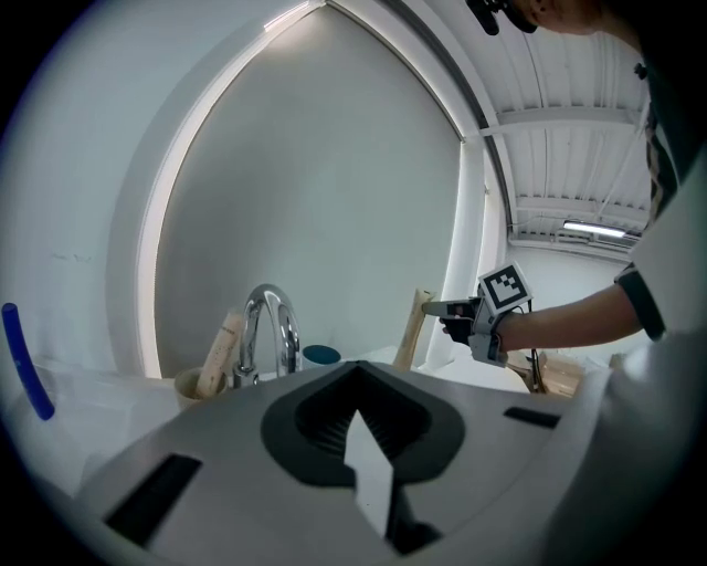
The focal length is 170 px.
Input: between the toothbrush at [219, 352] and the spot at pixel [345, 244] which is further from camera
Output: spot at pixel [345, 244]
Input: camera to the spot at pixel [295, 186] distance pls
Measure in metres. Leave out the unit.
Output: 0.400
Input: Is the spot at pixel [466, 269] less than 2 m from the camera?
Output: Yes.
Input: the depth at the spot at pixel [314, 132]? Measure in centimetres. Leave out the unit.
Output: 39.1
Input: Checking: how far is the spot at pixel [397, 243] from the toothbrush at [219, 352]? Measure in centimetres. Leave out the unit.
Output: 69.4
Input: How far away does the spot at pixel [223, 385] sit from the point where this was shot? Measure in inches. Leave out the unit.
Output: 7.5
